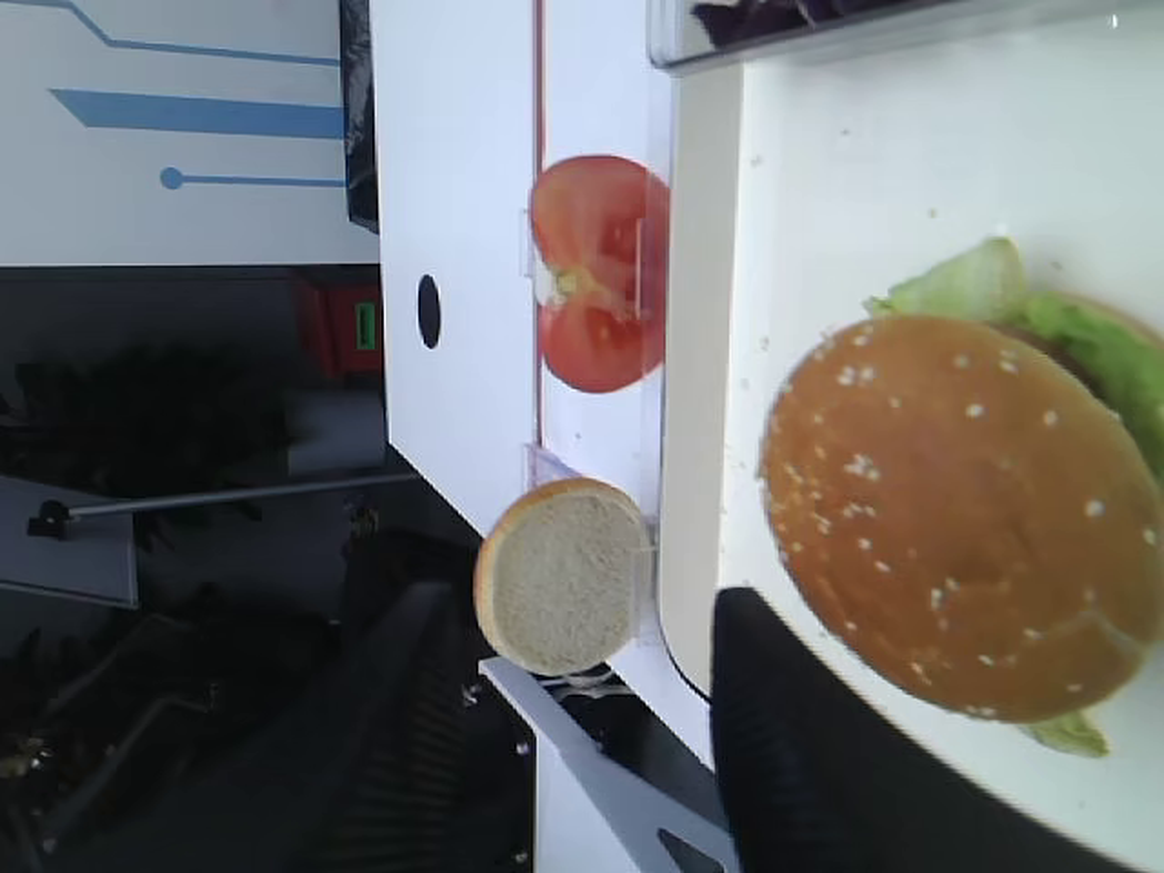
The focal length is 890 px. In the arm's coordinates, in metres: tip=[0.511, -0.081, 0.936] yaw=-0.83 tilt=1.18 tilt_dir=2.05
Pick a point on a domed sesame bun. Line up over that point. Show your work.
Domed sesame bun: pixel (964, 508)
Going straight down, the gripper lands at: (1125, 566)
Gap right in the image ≈ -0.022 m
Gap up in the image ≈ 0.008 m
Image right, in the arm's axes = (cos(yaw), sin(yaw)) = (cos(-0.83), sin(-0.83)) = (0.675, -0.738)
Image up, in the arm's axes = (-sin(yaw), cos(yaw)) = (0.738, 0.675)
Move = gap right * image right + gap up * image up = -0.022 * (0.675, -0.738) + 0.008 * (0.738, 0.675) = (-0.009, 0.022) m
Goal = tip + move = (0.511, -0.081) + (-0.009, 0.022) = (0.502, -0.059) m
Distance to move = sqrt((-0.009)^2 + 0.022^2) = 0.024 m
Lined up to begin with (within 0.02 m)? 0.024 >= 0.02, so no
